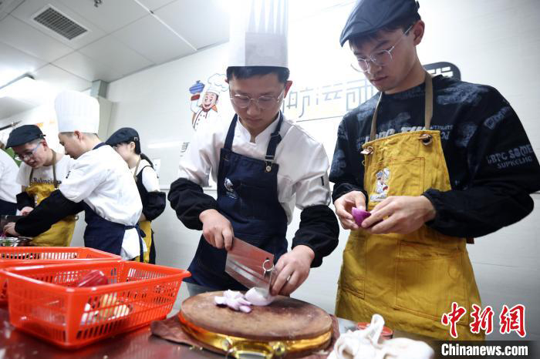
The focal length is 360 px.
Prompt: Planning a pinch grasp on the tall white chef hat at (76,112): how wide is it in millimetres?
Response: To fit around the tall white chef hat at (76,112), the fingers should spread 231 millimeters.

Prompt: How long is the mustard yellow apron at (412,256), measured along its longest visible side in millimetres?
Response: The length of the mustard yellow apron at (412,256) is about 716 millimeters.

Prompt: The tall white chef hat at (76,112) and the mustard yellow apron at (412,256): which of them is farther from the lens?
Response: Seen from the camera, of the tall white chef hat at (76,112) and the mustard yellow apron at (412,256) the further one is the tall white chef hat.

